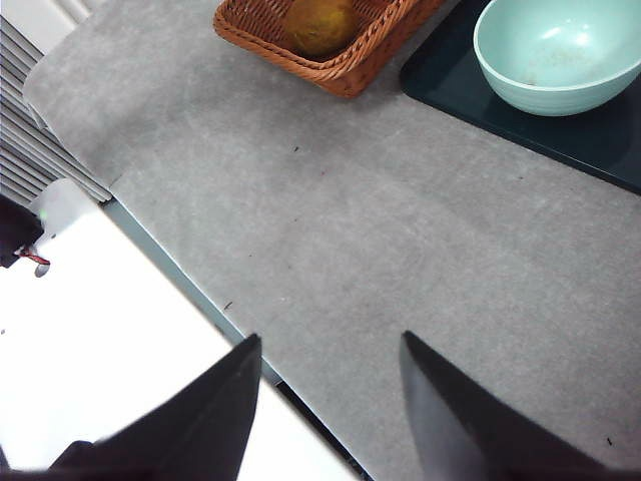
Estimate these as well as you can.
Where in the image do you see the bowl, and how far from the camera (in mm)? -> (562, 56), 365 millimetres
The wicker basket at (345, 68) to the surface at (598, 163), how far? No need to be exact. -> About 202 millimetres.
